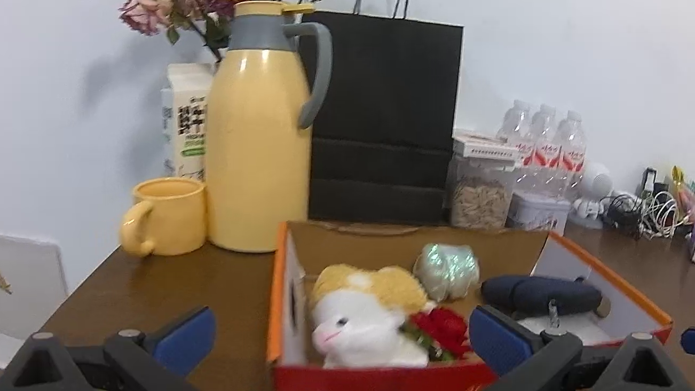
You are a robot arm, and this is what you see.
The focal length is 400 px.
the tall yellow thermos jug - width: 5.2 inches
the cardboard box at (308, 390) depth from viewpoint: 8.2 inches
